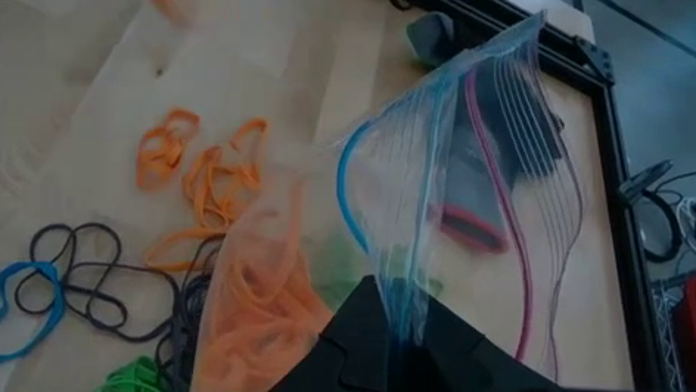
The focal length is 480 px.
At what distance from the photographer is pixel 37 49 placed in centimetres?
35.0

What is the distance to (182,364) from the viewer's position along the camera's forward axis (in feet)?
0.92

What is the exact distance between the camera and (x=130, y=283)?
29.7 centimetres

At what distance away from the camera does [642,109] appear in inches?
95.93

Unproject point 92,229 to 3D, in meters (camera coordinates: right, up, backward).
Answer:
(-0.165, -0.021, -0.303)

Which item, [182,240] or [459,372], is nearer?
[459,372]

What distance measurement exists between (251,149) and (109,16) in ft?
0.52

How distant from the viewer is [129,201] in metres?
0.32

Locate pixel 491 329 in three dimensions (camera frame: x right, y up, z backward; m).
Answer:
(0.120, -0.112, -0.397)

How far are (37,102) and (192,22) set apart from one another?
149 mm

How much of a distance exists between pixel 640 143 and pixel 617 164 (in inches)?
79.13

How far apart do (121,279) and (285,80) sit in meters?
0.23

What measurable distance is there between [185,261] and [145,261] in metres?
0.03

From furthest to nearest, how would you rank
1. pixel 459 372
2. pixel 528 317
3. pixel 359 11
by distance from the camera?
pixel 359 11 > pixel 528 317 > pixel 459 372

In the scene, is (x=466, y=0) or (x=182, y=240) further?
(x=466, y=0)

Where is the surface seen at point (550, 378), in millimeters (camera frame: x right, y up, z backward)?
(171, -154, -398)

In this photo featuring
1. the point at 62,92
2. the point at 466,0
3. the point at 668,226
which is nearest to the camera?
the point at 62,92

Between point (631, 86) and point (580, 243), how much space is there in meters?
2.45

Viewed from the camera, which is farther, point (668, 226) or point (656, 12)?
point (656, 12)

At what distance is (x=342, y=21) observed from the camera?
509mm

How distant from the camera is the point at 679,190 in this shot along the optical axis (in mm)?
2188

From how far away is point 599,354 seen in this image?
43.3 centimetres

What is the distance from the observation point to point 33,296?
0.887 ft
